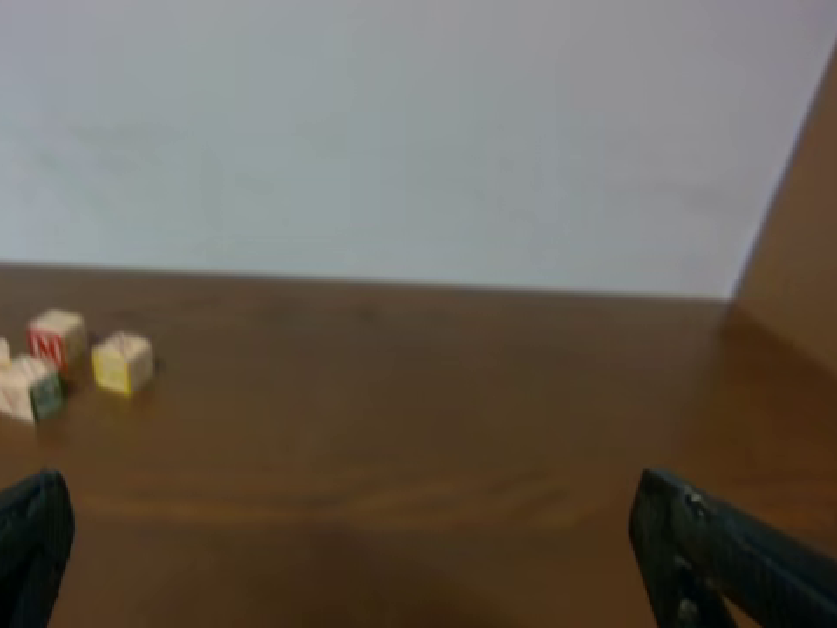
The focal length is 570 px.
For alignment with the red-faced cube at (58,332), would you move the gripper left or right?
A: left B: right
A
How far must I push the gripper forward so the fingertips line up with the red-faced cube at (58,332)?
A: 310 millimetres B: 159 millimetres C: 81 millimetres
A
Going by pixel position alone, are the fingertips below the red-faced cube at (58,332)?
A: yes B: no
A
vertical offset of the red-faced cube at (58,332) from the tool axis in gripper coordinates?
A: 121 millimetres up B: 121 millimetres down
B
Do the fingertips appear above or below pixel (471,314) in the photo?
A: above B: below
B
